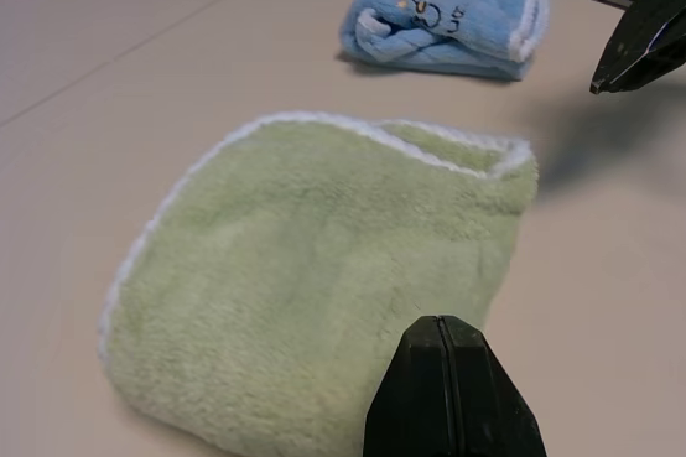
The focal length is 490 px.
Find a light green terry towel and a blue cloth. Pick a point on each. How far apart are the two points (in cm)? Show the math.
Light green terry towel: at (271, 286), depth ~ 17.0 cm
Blue cloth: at (469, 29), depth ~ 33.0 cm
Gap across the image ~ 19.9 cm
Depth gap = 33.0 - 17.0 = 16.0 cm
Distance = sqrt(gap across the image**2 + depth gap**2) = sqrt(19.9**2 + 16.0**2) = 25.5 cm
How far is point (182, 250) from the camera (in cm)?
16.9
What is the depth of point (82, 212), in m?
0.265
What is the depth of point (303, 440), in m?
0.155
